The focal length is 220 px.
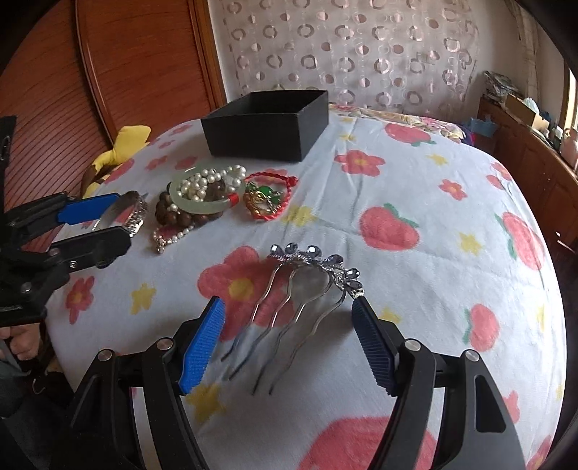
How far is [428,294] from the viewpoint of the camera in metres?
0.12

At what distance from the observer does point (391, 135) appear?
26.9 cm

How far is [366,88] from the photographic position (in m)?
1.51

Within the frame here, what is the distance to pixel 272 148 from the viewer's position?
8.87 inches

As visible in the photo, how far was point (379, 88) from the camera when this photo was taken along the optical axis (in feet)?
4.83

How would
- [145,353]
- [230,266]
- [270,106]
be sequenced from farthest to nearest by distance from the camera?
[270,106] → [230,266] → [145,353]

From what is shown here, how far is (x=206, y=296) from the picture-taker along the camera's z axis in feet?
0.46

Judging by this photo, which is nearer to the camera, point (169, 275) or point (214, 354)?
point (214, 354)

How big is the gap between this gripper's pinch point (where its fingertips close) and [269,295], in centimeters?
1.5

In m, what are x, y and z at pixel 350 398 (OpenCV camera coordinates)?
(0.032, 0.079, 0.090)

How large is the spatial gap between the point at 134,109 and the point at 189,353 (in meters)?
1.05

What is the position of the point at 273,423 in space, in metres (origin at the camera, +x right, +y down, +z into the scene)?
(-0.007, 0.091, 0.086)

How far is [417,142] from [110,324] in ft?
1.34

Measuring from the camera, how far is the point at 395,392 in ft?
0.19

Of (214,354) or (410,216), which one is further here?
(410,216)

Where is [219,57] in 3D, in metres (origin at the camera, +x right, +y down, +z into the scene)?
(-0.682, -1.865, 1.566)

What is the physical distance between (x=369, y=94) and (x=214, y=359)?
2.14 m

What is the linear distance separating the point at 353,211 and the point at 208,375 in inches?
6.19

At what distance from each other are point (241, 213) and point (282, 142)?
91 mm

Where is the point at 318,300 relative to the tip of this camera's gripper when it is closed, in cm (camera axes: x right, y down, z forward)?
(1.7, -0.3, 0.1)

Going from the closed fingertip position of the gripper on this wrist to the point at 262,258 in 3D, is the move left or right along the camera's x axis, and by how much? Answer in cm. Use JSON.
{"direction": "left", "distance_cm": 1.9}

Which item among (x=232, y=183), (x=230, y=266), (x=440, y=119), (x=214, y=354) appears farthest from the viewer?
(x=440, y=119)

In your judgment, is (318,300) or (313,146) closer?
(318,300)

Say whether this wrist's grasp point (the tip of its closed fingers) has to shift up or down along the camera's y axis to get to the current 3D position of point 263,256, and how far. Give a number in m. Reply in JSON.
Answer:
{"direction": "up", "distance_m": 0.027}

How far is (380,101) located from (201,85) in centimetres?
148.9

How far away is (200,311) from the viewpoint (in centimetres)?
13.2

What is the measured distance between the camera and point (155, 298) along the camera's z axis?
0.462 feet
